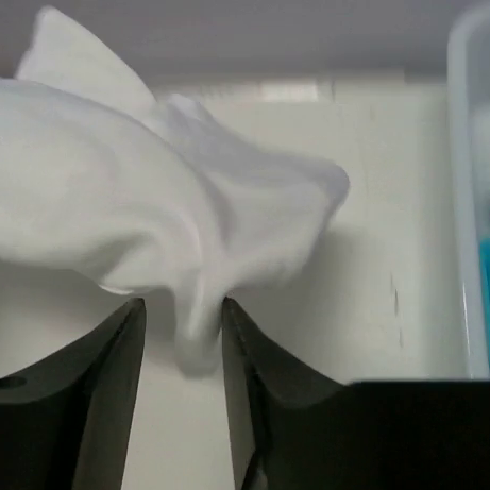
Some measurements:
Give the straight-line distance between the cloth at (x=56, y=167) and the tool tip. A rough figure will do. 8 centimeters
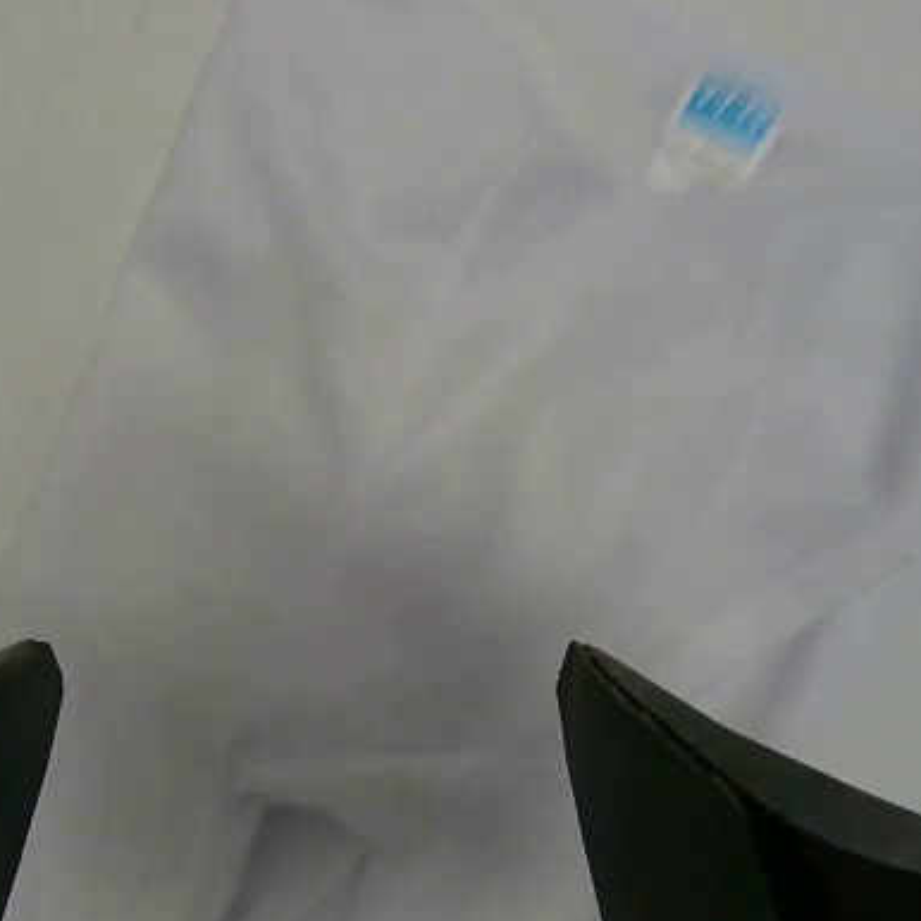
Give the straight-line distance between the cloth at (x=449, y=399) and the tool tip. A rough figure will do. 11 centimeters
